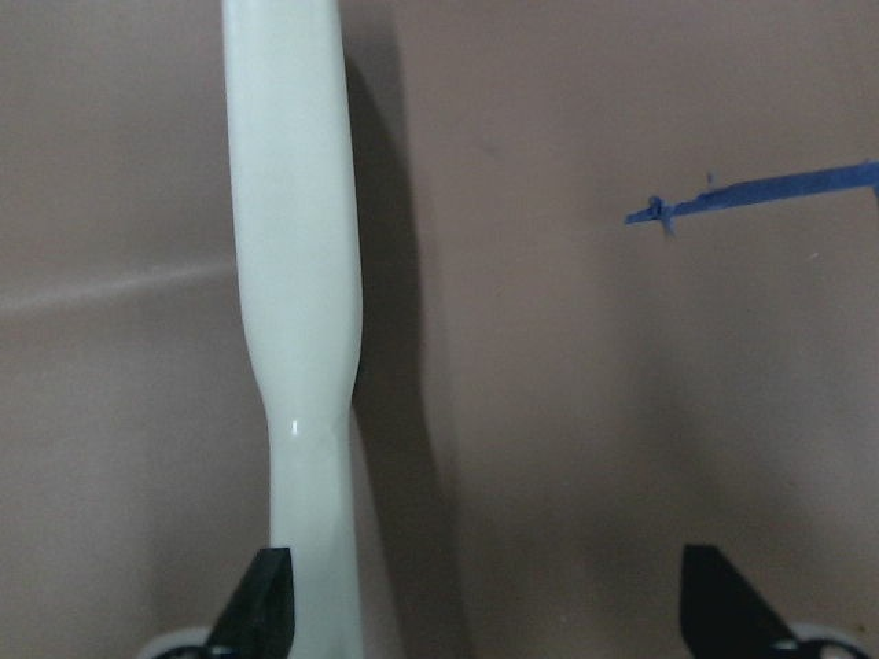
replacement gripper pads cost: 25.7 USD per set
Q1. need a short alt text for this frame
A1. A smooth pale handle-like object lies on a brown surface, seen from a gripper camera.

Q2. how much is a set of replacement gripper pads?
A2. A set costs 25.7 USD.

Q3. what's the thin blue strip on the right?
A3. It looks like a strip of blue tape stuck to the brown surface.

Q4. From the camera's perspective on the wrist, up or down to point at the point @ (295, 275)?
A4. Go up to aim at the point @ (295, 275).

Q5. Sideways adjustment for the point @ (295, 275)? Roughly is fine.
A5. Probably 6 cm to the left.

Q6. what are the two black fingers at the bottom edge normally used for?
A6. They're normally used for gripping and picking up objects.

